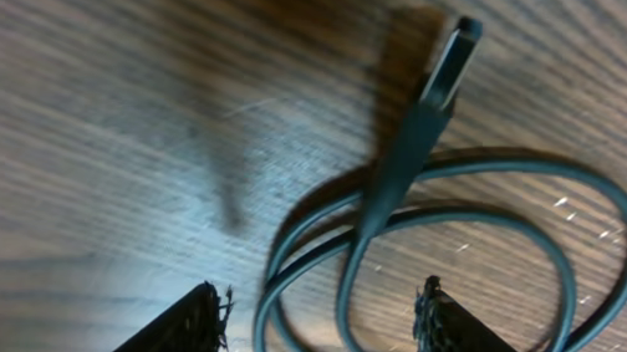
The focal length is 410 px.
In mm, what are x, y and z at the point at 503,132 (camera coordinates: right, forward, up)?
(43, 90, 10)

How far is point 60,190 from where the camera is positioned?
9.9 centimetres

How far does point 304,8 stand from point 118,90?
4.2 cm

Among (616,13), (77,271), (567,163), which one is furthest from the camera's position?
(77,271)

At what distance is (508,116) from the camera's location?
8.8 centimetres

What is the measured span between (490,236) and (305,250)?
0.05 meters

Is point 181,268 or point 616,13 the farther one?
point 181,268

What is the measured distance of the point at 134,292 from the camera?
0.398 ft

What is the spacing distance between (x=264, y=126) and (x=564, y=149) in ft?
0.23

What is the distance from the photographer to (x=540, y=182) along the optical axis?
3.88 inches

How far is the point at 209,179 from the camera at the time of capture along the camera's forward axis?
98 millimetres

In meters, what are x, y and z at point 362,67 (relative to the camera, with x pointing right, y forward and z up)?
(0.010, 0.081, 0.022)

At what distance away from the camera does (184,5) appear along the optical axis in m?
0.07

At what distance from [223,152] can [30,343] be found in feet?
0.34

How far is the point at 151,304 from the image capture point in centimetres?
12.4

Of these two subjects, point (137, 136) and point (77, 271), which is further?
point (77, 271)

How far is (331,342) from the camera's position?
137 mm

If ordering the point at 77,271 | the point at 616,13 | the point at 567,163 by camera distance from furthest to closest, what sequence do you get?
the point at 77,271 → the point at 567,163 → the point at 616,13

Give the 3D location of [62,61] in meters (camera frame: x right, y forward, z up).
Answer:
(-0.050, 0.081, 0.023)

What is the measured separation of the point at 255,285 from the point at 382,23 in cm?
8.1

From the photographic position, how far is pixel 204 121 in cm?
8.8

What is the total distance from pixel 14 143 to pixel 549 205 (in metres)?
0.13
